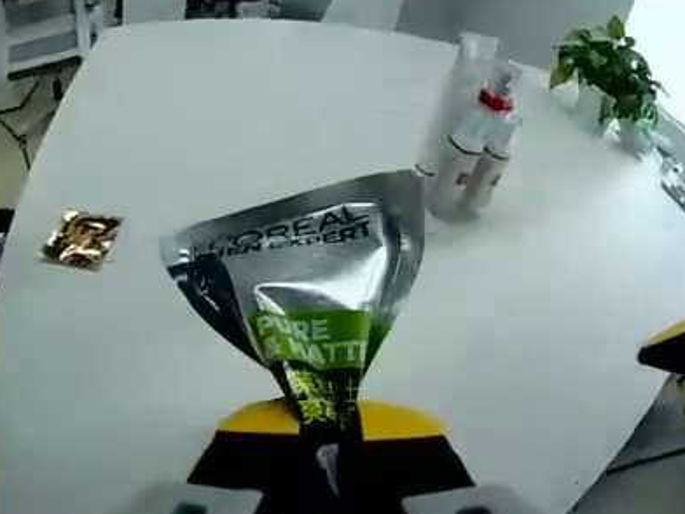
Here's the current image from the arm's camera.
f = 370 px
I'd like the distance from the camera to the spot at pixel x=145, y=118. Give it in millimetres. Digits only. 403
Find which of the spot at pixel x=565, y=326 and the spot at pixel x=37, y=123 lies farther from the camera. spot at pixel x=37, y=123
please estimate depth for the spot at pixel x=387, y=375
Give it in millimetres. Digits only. 246
